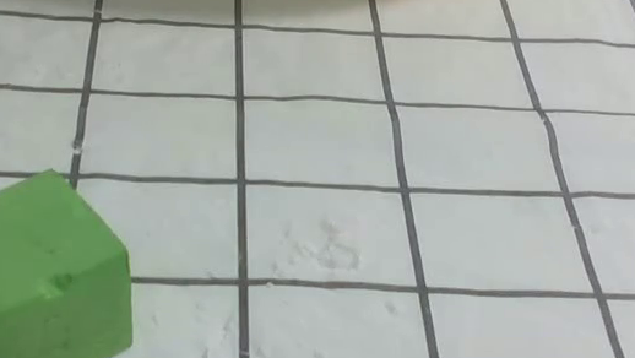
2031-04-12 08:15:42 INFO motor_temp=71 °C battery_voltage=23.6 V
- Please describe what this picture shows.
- The picture shows a white surface with a grid of dark lines, a green block at the lower left, and part of another object at the top edge.
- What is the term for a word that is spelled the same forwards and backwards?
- A palindrome
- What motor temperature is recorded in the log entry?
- The recorded motor temperature is 71 °C.
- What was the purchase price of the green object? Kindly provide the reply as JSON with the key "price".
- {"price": "cannot be determined from the photo"}
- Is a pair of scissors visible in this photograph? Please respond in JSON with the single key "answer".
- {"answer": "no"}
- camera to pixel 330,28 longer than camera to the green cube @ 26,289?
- yes
